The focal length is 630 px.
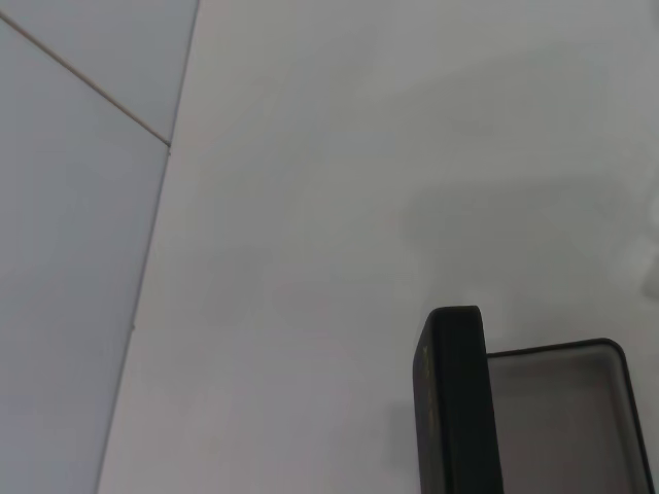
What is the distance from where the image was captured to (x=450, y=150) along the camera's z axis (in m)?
0.340

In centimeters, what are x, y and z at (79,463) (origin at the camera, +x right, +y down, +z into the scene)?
(-13.5, 12.0, 35.4)

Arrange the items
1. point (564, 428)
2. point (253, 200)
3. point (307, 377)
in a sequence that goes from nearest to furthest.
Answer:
point (564, 428)
point (307, 377)
point (253, 200)

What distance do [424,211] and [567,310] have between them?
91 mm

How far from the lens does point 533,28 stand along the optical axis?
345 mm

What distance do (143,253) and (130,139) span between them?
0.076m

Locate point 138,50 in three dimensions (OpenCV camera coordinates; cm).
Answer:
(-12.6, -13.6, 43.3)

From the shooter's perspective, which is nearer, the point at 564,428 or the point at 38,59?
the point at 564,428

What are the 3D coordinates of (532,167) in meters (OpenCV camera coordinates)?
(0.104, -0.041, 0.311)

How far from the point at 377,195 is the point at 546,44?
11.9 centimetres

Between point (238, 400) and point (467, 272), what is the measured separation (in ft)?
0.464

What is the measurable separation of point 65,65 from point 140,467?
0.782 ft

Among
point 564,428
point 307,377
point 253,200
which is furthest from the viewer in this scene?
point 253,200

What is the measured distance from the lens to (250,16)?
0.477 meters

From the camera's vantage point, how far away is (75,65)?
38.1 cm

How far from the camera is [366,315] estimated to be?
0.325m

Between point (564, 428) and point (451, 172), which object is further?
point (451, 172)

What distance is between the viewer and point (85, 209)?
14.76 inches

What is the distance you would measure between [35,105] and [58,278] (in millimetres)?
97

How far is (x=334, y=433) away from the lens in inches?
12.10

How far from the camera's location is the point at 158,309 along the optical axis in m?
0.399

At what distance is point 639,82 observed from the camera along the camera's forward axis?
0.986 feet

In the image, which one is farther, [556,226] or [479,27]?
[479,27]
